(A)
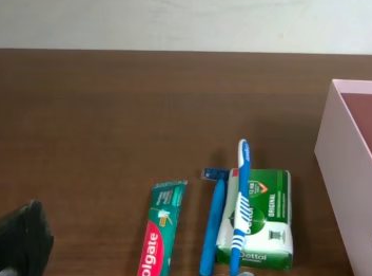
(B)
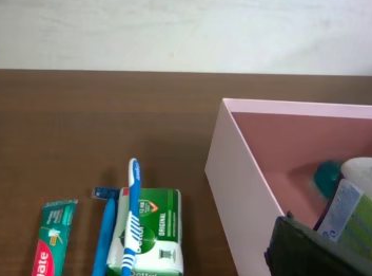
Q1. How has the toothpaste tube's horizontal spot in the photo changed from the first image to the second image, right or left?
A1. Left

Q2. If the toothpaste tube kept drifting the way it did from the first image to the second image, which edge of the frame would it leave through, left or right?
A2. Left

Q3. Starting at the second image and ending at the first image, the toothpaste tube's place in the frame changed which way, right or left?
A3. Right

